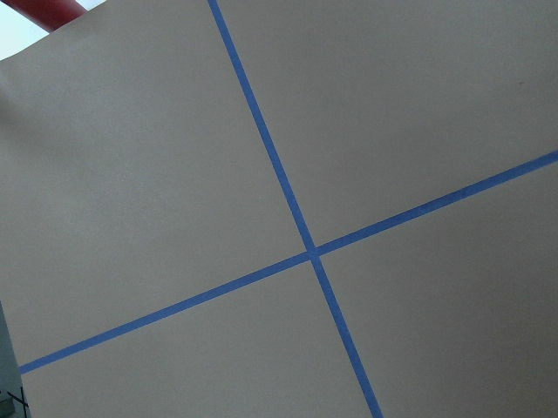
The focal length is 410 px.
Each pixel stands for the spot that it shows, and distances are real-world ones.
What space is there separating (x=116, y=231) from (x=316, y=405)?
30.2 centimetres

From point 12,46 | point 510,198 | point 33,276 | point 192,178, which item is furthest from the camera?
point 12,46

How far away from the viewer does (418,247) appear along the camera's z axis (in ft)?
1.350

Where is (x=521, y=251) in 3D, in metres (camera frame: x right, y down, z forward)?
(0.234, 0.038, 0.390)

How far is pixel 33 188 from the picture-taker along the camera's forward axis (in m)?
0.521

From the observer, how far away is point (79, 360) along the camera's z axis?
0.485 m

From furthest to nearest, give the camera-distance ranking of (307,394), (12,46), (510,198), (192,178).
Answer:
(12,46)
(192,178)
(307,394)
(510,198)

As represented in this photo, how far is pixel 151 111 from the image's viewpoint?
1.618 feet

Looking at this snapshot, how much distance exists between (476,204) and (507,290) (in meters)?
0.088

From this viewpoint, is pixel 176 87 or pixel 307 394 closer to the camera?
pixel 307 394

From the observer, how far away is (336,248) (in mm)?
430

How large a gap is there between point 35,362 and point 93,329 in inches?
3.64

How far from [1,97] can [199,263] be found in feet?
1.198

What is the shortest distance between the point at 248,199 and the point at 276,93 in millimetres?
125

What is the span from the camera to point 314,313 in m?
0.429

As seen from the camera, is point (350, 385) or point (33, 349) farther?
point (33, 349)

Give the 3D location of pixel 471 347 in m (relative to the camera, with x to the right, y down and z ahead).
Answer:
(0.186, 0.133, 0.393)

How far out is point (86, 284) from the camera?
492 millimetres

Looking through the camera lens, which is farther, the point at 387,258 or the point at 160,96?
the point at 160,96

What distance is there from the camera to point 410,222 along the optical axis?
0.416m

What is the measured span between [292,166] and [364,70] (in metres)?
0.129

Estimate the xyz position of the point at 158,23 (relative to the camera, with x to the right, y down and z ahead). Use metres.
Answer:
(-0.150, -0.233, 0.502)

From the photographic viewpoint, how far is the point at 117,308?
1.575 feet
